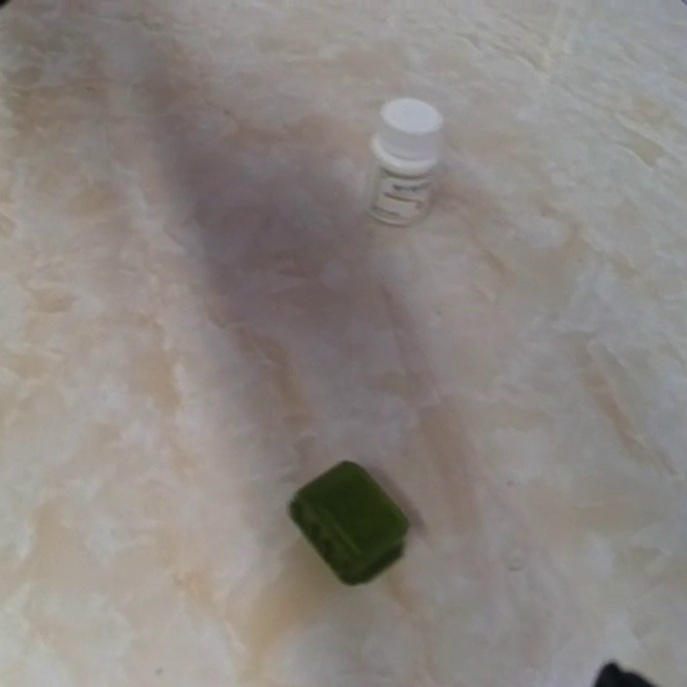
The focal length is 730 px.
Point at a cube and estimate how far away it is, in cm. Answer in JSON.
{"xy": [348, 521], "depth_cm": 25.0}
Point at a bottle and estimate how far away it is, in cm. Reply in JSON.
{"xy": [405, 161], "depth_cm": 34.1}
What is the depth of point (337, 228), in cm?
37.1
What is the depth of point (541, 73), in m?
0.47
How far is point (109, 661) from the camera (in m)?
0.24
